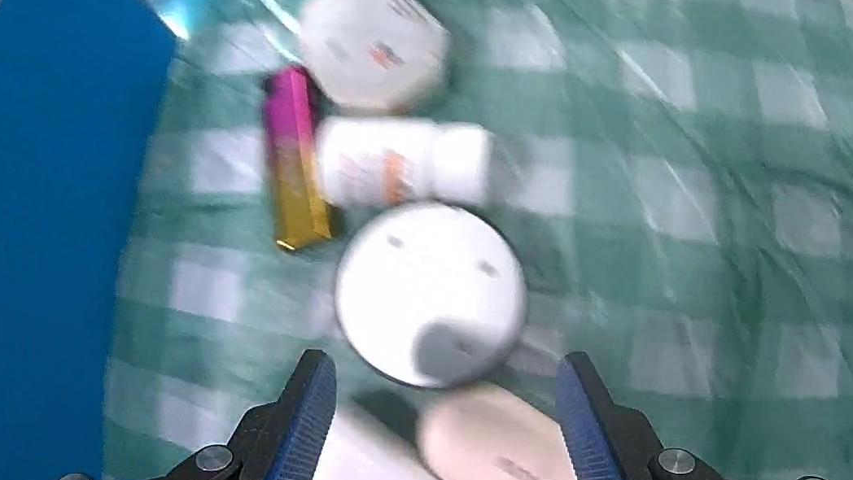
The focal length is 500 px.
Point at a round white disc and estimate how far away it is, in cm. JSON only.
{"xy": [430, 295], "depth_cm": 15.7}
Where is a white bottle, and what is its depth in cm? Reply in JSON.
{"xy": [400, 173], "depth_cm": 16.5}
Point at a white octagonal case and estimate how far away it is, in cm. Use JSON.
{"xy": [374, 41], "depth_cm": 18.6}
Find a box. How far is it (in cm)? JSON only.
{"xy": [34, 200], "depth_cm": 14.5}
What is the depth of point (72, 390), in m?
0.171
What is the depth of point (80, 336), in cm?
17.7
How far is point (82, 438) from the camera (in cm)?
17.5
